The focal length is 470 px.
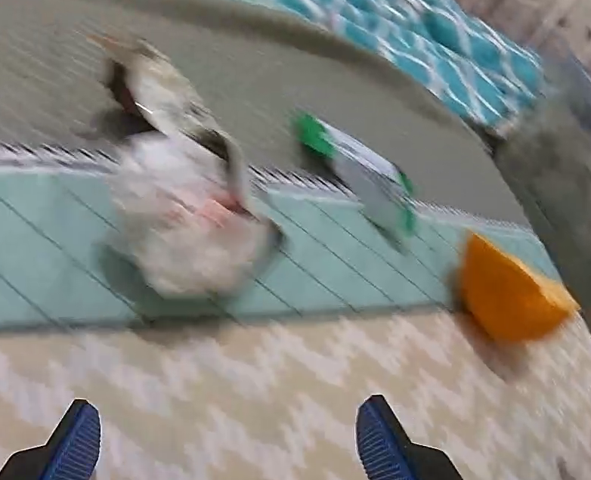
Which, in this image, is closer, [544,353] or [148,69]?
[148,69]

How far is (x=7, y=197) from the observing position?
0.528 feet

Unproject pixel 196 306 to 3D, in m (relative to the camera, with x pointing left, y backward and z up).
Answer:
(0.039, -0.180, -0.026)

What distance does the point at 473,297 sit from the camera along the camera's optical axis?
28.4 cm

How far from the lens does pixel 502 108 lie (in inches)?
27.56

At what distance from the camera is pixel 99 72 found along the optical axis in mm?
246

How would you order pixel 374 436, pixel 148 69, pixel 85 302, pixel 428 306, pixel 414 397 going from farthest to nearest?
pixel 428 306 > pixel 414 397 > pixel 148 69 > pixel 85 302 > pixel 374 436

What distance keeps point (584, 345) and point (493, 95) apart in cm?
46.0

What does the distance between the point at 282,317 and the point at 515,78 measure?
31.47 inches

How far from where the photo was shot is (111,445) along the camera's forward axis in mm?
128

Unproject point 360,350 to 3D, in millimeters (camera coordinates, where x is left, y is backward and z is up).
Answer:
(-31, -215, -52)

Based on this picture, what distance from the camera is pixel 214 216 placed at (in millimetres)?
157

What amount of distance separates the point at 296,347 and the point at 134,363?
7.3 centimetres

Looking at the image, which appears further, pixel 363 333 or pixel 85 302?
pixel 363 333

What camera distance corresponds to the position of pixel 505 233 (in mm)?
416

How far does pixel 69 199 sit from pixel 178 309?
0.067 meters

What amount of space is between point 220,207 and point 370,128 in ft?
0.840

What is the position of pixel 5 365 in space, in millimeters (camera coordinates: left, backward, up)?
(93, -124, -39)

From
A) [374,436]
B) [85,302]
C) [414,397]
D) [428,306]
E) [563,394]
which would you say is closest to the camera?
[374,436]

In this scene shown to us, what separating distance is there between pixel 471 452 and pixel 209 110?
0.248m

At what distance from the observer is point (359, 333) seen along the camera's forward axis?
0.222m

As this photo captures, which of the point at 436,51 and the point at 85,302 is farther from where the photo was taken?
the point at 436,51

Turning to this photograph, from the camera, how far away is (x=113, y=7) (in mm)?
308
